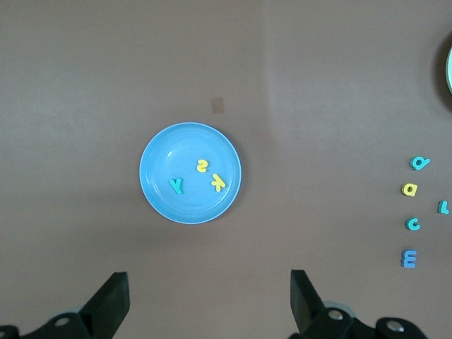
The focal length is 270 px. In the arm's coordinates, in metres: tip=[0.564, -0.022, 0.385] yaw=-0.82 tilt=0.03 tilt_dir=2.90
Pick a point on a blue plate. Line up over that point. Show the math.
Blue plate: pixel (191, 191)
Spot straight below the gripper: (228, 183)
Error right in the image ≈ -0.076 m
Error up in the image ≈ -0.015 m
Image right, in the arm's axes = (cos(yaw), sin(yaw)) = (cos(-0.82), sin(-0.82)) = (0.682, -0.731)
Image up, in the arm's axes = (-sin(yaw), cos(yaw)) = (0.731, 0.682)
Move = error right · image right + error up · image up = -0.076 · (0.682, -0.731) + (-0.015) · (0.731, 0.682) = (-0.063, 0.045) m
Goal = tip + move = (0.564, -0.022) + (-0.063, 0.045) = (0.501, 0.023) m
Length of the move = √((-0.063)² + 0.045²) = 0.077 m
Lined up before the move (within 0.02 m)? 0.077 ≥ 0.02, so no
